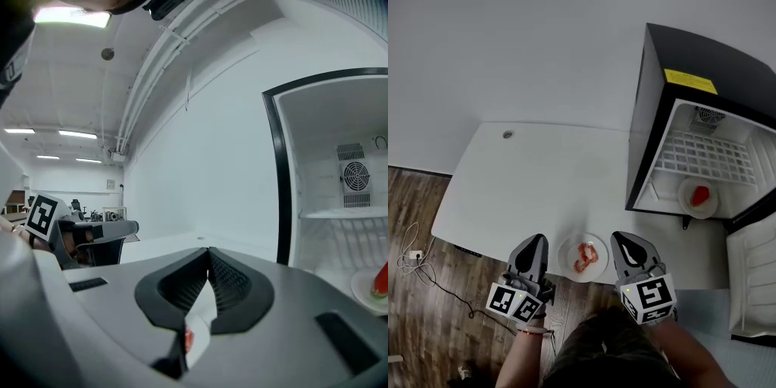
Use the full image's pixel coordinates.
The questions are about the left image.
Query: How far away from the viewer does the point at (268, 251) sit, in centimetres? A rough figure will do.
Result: ~45 cm
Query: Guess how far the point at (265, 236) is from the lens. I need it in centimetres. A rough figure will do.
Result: ~47 cm
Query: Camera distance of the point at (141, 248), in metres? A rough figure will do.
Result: ~0.59 m
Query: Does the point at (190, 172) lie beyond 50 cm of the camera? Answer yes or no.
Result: yes
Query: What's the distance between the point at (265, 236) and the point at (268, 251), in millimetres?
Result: ~78 mm
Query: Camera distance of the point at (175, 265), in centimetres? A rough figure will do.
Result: ~7 cm
